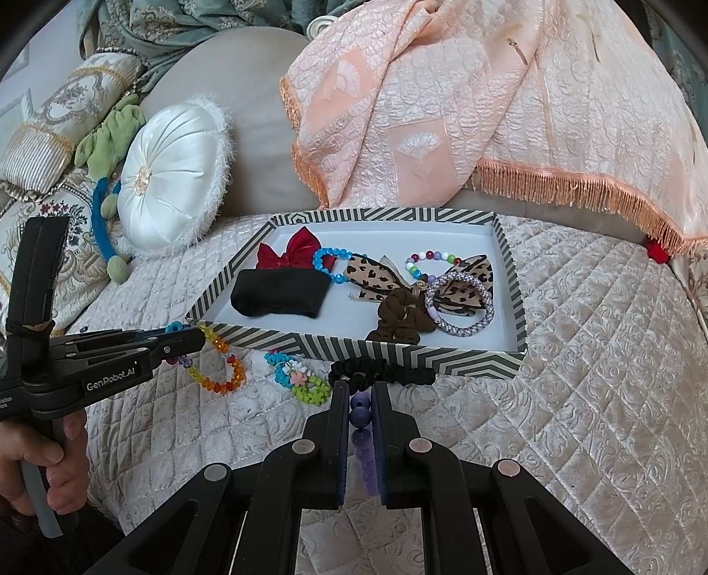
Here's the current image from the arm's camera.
does the camera sit more than 500mm from the spot at (232, 423) Answer: No
which one is more distant the spot at (330, 276) or the spot at (404, 549) Answer: spot at (330, 276)
what depth is the spot at (406, 387) at
In millimeters, please. Answer: 211
Give the range difference of the spot at (415, 291) relative to the spot at (469, 437). In millimeters, please. Answer: 94
What distance is the spot at (425, 199) from the camera at in millimeters? Answer: 423
I'm wondering how far the spot at (406, 387) is from the spot at (415, 291). In millimeters, please. Answer: 92
